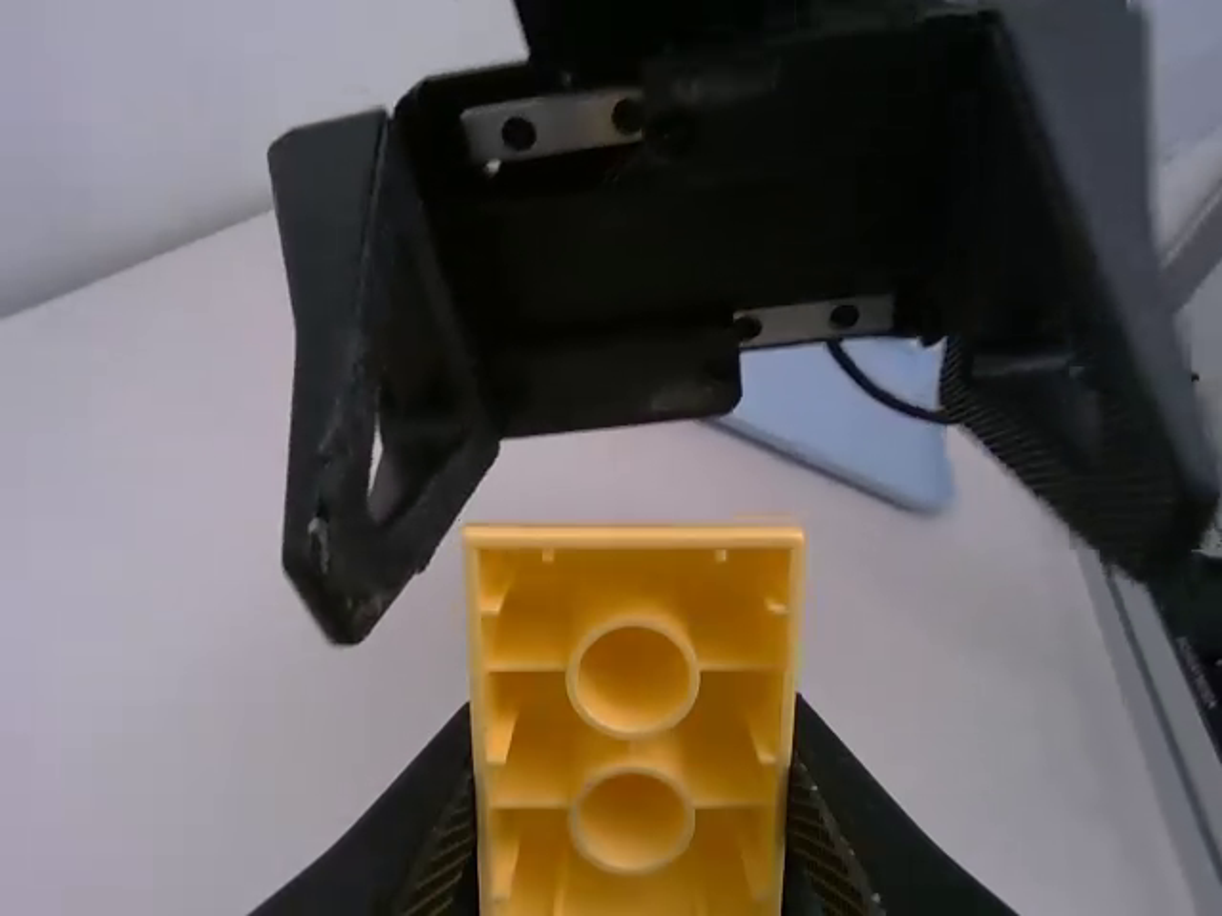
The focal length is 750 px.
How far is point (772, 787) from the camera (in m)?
0.08
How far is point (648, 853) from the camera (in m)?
0.08
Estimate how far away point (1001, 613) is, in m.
0.47
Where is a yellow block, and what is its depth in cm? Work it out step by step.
Pixel: (636, 747)
Edge pixels: (472, 720), (793, 720)
Apparent span = 793 - 472 = 321 px
Real span ≈ 3.3 cm
Distance from the camera = focal length · real span / apparent span = 750 · 3.3 / 321 = 7.7 cm
